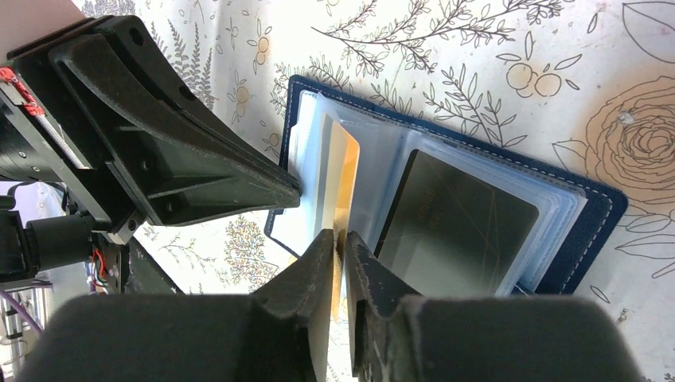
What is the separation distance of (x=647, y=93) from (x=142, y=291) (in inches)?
17.64

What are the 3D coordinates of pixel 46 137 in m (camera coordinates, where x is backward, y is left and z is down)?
(-0.148, 0.128, -0.025)

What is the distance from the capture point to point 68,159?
157mm

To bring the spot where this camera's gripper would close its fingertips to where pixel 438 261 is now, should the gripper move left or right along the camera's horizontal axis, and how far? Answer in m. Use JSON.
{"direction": "right", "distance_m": 0.042}

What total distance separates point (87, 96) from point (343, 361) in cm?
18.8

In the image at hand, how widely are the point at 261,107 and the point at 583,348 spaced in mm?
215

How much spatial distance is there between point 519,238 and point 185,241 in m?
0.277

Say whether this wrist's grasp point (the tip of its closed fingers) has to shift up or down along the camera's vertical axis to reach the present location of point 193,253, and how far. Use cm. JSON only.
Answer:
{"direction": "down", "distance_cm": 3.3}

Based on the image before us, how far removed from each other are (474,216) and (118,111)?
0.154 meters

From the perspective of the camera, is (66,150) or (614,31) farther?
(66,150)

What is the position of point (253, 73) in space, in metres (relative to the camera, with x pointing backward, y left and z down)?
(-0.221, 0.056, -0.078)

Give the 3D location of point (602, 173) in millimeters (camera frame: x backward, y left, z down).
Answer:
(-116, -89, -7)

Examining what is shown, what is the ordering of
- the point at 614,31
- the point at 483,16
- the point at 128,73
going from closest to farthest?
the point at 614,31 → the point at 483,16 → the point at 128,73

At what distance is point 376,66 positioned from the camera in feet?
0.542

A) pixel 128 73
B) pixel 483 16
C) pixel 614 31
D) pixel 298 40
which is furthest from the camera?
pixel 298 40

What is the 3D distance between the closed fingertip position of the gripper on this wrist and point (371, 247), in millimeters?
26

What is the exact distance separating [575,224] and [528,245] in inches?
0.65

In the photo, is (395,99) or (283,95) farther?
(283,95)

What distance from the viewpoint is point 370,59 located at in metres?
0.166

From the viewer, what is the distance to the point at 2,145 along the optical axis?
0.167m

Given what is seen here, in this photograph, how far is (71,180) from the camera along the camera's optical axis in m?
0.162

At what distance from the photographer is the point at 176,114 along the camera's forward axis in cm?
16.6

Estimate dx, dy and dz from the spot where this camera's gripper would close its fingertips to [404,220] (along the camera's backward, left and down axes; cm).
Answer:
(-0.5, -2.9, -0.7)

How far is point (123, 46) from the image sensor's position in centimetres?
15.4

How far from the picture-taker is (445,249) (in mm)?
143

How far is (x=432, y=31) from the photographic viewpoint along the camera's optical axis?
0.146m

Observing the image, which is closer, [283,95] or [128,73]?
[128,73]
